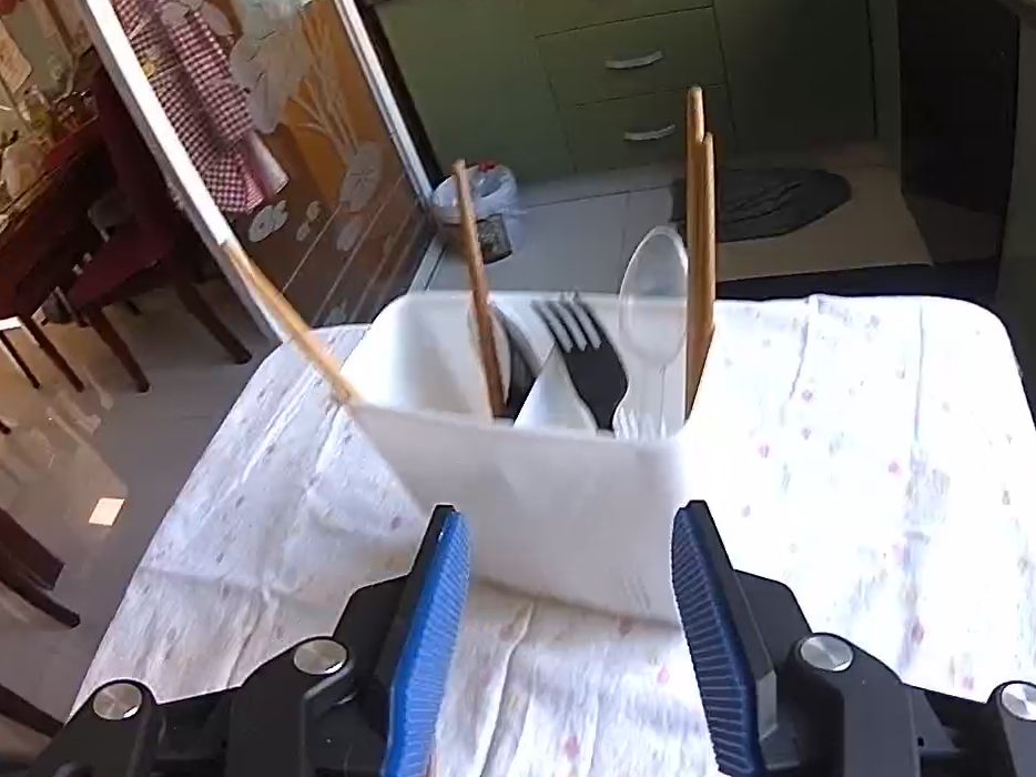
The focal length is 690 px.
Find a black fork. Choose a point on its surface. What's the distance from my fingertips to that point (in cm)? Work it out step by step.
Where the fingertips would meet: pixel (566, 551), depth ≈ 12.9 cm
Black fork: pixel (595, 367), depth ≈ 27.1 cm
Ahead = object depth − fingertip depth = 27.1 − 12.9 = 14.2 cm
Right of the fingertips ≈ 1.2 cm
Down from the fingertips ≈ -3.5 cm
Distance = √(ahead² + right² + down²) = √(14.2² + 1.2² + (-3.5)²) = 14.7 cm
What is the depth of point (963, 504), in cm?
30.8
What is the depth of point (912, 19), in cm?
111.6
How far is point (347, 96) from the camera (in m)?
1.596
